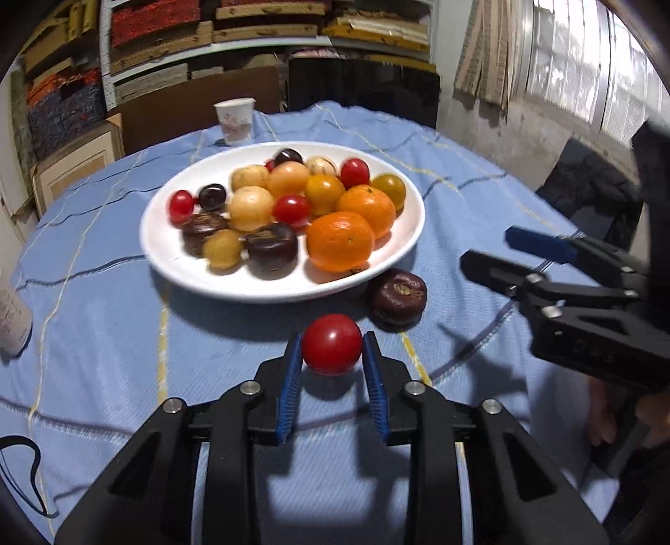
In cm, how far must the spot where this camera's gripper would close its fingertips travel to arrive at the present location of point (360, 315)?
4.4

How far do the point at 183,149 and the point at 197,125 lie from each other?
810 mm

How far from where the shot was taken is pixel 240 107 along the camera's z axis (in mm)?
357

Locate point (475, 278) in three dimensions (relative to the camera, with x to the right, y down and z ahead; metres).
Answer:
(0.080, 0.001, 0.127)

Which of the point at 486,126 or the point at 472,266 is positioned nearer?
the point at 472,266

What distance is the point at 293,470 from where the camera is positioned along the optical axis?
101mm

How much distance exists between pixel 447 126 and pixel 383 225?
1.74m

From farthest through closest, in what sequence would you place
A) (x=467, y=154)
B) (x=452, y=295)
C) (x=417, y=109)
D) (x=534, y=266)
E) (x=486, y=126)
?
(x=417, y=109) > (x=486, y=126) > (x=467, y=154) > (x=534, y=266) > (x=452, y=295)

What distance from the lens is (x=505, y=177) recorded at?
34.4 cm

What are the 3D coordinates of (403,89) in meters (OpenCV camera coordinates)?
(0.427, -1.114, 1.195)

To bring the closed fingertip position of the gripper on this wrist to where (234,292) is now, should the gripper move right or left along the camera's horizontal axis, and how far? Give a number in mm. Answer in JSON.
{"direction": "left", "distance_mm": 51}

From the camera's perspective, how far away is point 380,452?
108mm

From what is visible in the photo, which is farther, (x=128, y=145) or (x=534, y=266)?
(x=128, y=145)

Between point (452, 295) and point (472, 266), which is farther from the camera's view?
point (452, 295)

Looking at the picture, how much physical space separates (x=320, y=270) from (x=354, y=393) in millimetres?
88

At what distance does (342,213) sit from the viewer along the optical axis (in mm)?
163

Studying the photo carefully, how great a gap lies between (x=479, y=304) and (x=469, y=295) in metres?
0.01

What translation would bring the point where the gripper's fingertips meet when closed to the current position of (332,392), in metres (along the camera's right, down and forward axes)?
(0.001, 0.029, 0.002)

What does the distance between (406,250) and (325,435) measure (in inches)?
4.78

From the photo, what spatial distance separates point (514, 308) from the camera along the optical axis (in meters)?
0.17

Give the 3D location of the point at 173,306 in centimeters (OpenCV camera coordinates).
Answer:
(-11.7, 2.2, 16.5)

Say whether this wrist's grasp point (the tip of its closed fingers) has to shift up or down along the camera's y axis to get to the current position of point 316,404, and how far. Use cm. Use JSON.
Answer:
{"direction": "down", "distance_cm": 3.4}

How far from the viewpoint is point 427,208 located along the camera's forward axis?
0.26 metres

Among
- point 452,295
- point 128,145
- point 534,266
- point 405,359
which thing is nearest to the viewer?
point 405,359

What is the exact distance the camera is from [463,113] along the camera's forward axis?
126.1 centimetres

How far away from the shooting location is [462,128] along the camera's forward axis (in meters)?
1.32

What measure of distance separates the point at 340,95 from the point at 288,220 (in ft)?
4.20
